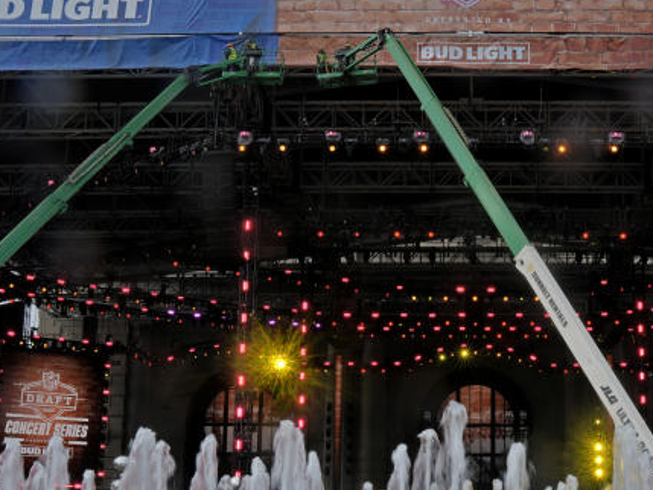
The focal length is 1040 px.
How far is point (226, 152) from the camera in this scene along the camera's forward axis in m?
19.5

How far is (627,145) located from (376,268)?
9817 millimetres

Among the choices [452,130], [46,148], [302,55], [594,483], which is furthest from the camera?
[594,483]

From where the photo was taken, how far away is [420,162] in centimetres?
2088

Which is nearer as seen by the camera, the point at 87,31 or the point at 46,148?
the point at 87,31

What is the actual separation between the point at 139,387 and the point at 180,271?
3.69 m

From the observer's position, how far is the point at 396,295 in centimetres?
2489

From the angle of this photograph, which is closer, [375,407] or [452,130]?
[452,130]

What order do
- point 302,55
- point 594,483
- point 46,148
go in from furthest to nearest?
point 594,483 → point 46,148 → point 302,55

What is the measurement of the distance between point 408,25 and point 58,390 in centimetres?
1450

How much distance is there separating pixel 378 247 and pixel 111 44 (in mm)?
9856

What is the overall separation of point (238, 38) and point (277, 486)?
13862 millimetres

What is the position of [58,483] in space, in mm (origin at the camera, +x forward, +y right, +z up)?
(26192, -6557, -5901)

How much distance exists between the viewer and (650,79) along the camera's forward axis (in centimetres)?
1825

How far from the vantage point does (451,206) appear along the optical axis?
22798 mm

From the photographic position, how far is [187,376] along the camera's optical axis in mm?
30266

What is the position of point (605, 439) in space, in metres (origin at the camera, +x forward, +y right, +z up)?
(27.31, 7.57, -5.28)

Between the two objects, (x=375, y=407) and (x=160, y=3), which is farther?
(x=375, y=407)

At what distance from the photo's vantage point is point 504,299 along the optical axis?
25201 mm

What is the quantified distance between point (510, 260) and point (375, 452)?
652 centimetres

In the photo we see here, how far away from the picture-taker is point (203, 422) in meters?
30.7

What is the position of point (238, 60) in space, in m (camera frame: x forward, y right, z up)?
(16.87, -1.35, 2.89)

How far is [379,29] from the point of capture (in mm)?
16872
